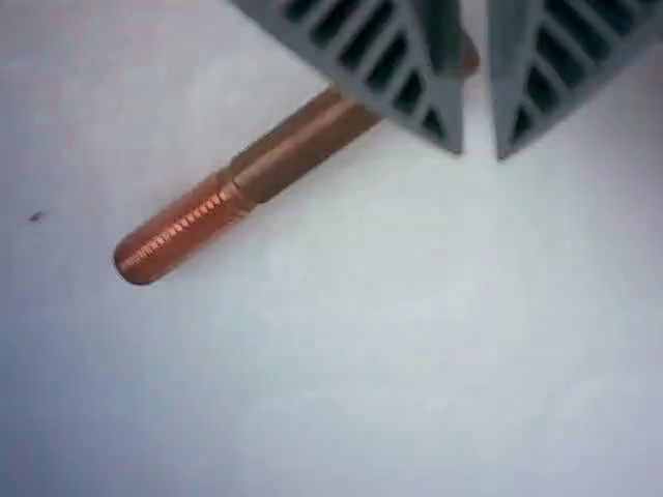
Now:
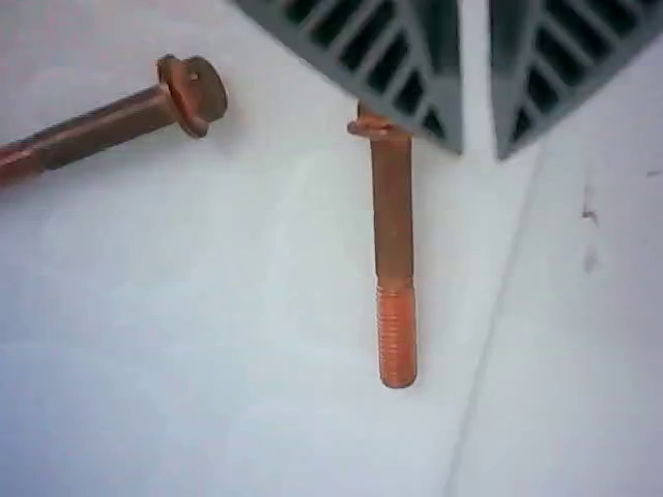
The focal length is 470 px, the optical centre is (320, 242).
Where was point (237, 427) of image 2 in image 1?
out of view
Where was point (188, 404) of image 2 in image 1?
out of view
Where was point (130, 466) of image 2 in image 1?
out of view
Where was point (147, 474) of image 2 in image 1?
out of view
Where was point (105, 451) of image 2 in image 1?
out of view
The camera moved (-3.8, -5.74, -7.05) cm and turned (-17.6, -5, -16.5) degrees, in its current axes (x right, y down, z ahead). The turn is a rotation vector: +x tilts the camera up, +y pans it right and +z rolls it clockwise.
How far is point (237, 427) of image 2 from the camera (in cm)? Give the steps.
In image 1: out of view, so can't triangulate
Depth ≈ 23.6 cm
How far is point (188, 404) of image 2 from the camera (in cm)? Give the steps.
In image 1: out of view, so can't triangulate
Depth ≈ 23.6 cm
